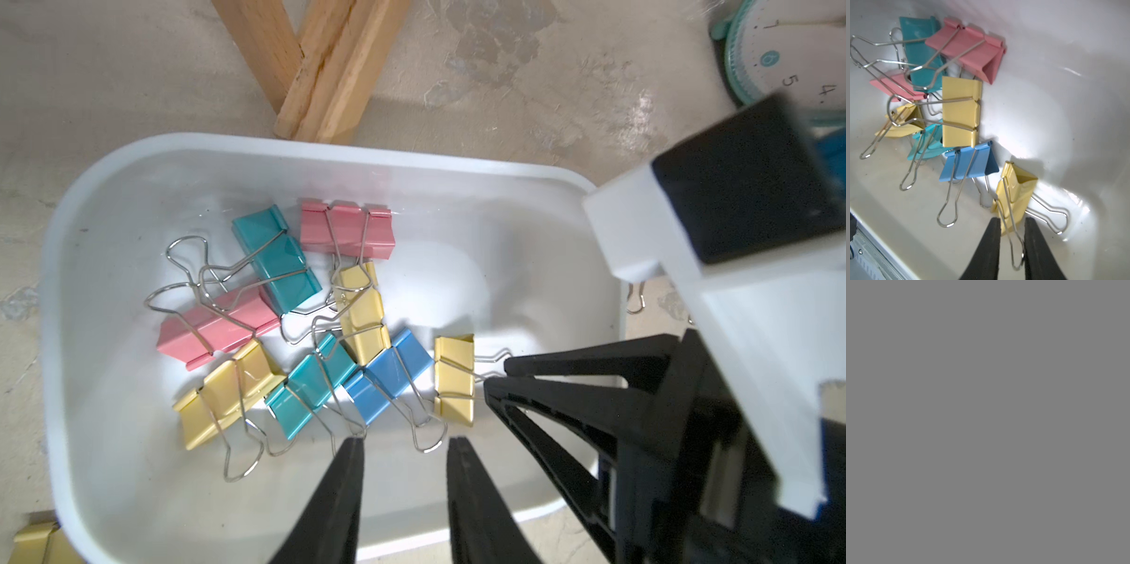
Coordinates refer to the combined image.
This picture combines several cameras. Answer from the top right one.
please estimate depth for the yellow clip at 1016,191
12 centimetres.
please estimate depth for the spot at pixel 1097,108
9 centimetres.
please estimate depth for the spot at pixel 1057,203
12 centimetres.
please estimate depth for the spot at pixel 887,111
18 centimetres.
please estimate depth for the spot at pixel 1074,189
11 centimetres.
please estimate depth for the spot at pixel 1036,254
6 centimetres.
